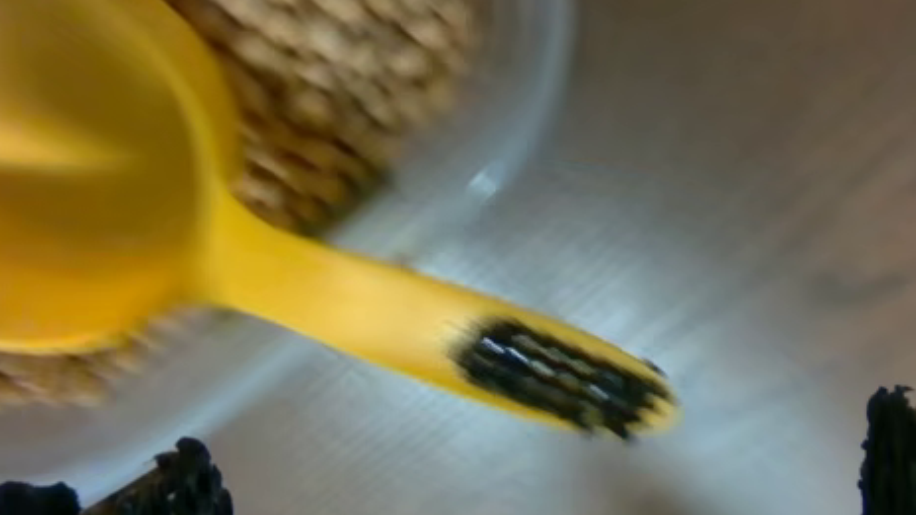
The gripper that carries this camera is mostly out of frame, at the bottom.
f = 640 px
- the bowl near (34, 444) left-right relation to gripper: Left.
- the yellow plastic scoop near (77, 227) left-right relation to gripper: Left.
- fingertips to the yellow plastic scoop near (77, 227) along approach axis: 3.7 cm.
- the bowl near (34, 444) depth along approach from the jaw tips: 2.4 cm.
